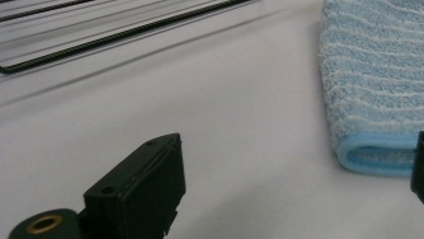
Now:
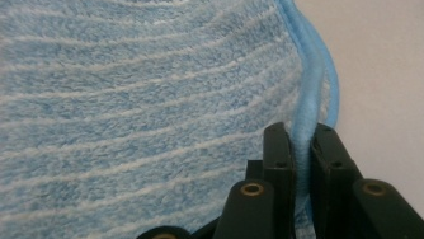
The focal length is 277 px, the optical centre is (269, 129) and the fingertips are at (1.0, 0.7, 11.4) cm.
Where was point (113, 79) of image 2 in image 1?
[385, 47]
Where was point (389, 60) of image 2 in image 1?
out of view
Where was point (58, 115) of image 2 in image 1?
[358, 58]
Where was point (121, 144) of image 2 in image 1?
[397, 82]
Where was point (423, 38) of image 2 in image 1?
out of view
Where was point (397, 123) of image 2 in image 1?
out of view
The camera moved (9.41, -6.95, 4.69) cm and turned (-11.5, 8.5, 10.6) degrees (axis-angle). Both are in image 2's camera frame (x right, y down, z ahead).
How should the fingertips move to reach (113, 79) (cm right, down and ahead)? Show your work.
Same point in image 1: (385, 47)
Lens distortion: small
Without the rotation = (385, 47) rotated by (11.5, -8.5, -10.6) degrees = (325, -30)
Shift in x = 325 - 113 = 212 px
Pixels from centre = 325 - 269 = 56 px
Depth = (focal length × move right - pixels from centre × move ahead) / shift = (277 × 9.41 - 56 × 4.69) / 212 = (2606.57 - 262.64) / 212 = 2343.93 / 212 = 11.1 cm
Right of the camera = (x - centre x) × depth / focal length = (113 - 269) × 11.1 / 277 = -6.3 cm
Down from the camera = (y - centre y) × depth / focal length = (79 - 129) × 11.1 / 277 = -2.0 cm
From the fingertips = (right, down, depth) - fingertips = (-6.3, -2.0, 11.1) - (1.0, 0.7, 11.4) = (-7.3, -2.7, -0.3) cm
Between the fingers? no
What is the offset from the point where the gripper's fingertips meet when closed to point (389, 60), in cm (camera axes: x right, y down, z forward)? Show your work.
Same point in image 1: out of view, so can't triangulate
Depth ≈ 18.9 cm
Right of the camera = (x - centre x) × depth / focal length = (389 - 269) × 18.9 / 277 = 8.2 cm
Down from the camera = (y - centre y) × depth / focal length = (60 - 129) × 18.9 / 277 = -4.7 cm
From the fingertips = (right, down, depth) - fingertips = (8.2, -4.7, 18.9) - (1.0, 0.7, 11.4) = (7.2, -5.4, 7.5) cm
Between the fingers? no
